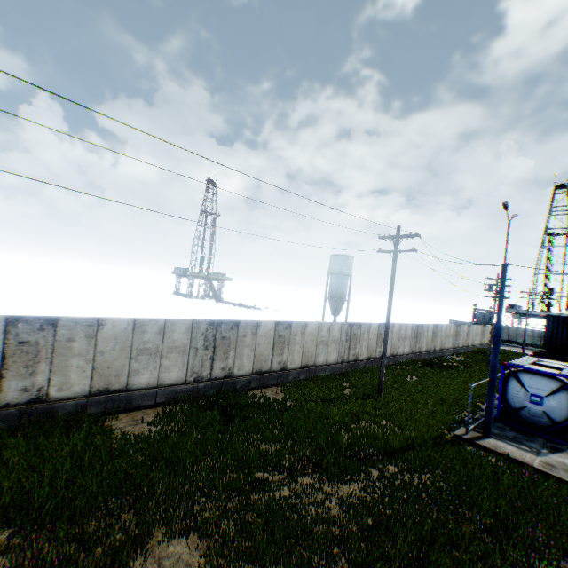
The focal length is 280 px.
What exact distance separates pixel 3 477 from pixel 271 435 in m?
7.25

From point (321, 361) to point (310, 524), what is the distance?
12431 mm

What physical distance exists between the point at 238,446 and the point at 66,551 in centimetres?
498

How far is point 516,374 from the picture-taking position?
1454 centimetres

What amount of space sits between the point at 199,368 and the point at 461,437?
1209cm

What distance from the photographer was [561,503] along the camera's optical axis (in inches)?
328

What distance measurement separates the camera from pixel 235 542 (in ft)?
20.5

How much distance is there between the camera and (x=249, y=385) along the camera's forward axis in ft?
50.0

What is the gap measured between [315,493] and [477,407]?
13.4 meters

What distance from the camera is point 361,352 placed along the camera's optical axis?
22.0 metres

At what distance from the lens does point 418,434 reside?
12102 millimetres

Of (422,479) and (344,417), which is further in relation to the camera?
(344,417)

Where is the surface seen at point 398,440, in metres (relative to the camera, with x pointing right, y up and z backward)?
(4.36, -5.99, -10.86)

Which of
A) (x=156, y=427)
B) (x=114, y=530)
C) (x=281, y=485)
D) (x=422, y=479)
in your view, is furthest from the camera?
(x=156, y=427)

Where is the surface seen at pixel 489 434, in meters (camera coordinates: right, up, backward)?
(9.09, -6.66, -12.57)

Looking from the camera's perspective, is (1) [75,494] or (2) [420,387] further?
(2) [420,387]

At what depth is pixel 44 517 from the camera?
19.7 ft

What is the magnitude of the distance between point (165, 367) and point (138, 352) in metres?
1.36

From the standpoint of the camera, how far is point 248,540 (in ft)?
19.9

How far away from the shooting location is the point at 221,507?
23.1 ft

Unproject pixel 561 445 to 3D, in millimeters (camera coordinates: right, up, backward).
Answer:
(12367, -7222, -12664)

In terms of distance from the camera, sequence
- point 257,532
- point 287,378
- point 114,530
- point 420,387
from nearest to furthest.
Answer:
point 114,530 → point 257,532 → point 287,378 → point 420,387

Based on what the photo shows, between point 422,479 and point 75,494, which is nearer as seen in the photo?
point 75,494
